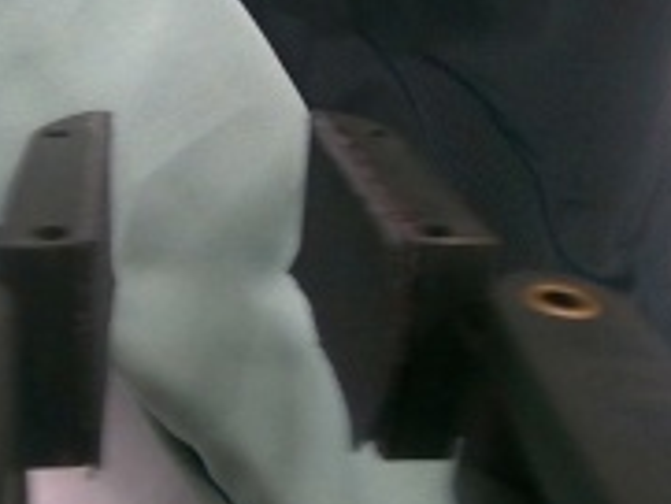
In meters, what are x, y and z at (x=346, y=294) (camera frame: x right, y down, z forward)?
(0.001, 0.005, 0.096)

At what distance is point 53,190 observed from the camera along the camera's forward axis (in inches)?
3.44

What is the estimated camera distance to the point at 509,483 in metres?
0.08

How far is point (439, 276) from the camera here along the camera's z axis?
85 mm

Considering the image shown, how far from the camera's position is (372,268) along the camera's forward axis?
0.09 meters

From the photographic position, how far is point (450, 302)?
0.09 metres

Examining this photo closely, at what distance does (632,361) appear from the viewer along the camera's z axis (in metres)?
0.07

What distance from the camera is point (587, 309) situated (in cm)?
8.3

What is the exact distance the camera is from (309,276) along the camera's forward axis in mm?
107

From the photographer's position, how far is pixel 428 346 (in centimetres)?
8.6

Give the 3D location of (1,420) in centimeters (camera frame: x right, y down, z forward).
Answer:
(-2.6, 1.3, 5.9)

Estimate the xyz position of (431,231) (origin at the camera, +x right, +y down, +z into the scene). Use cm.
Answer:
(0.9, -0.2, 8.7)

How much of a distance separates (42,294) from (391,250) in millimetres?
36
